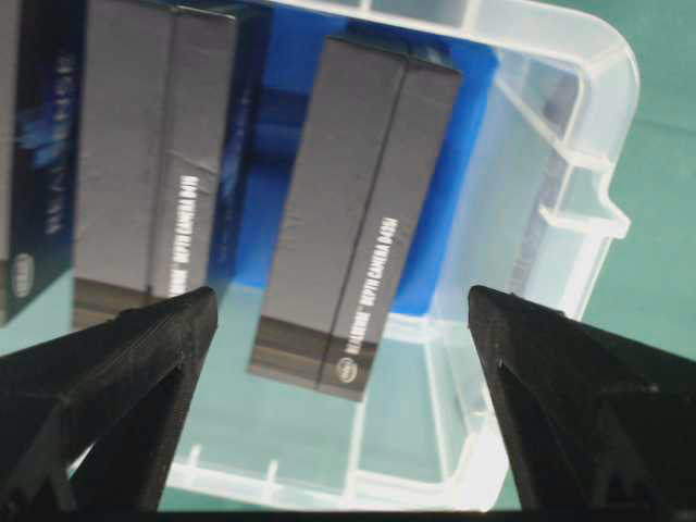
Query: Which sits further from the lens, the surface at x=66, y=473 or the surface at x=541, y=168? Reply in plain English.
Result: The surface at x=541, y=168 is further away.
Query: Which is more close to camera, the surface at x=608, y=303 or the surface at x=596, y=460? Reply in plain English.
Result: The closer one is the surface at x=596, y=460.
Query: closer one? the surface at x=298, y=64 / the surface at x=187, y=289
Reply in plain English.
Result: The surface at x=187, y=289 is closest.
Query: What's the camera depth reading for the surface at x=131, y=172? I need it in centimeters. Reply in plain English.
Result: Approximately 27.6 cm.
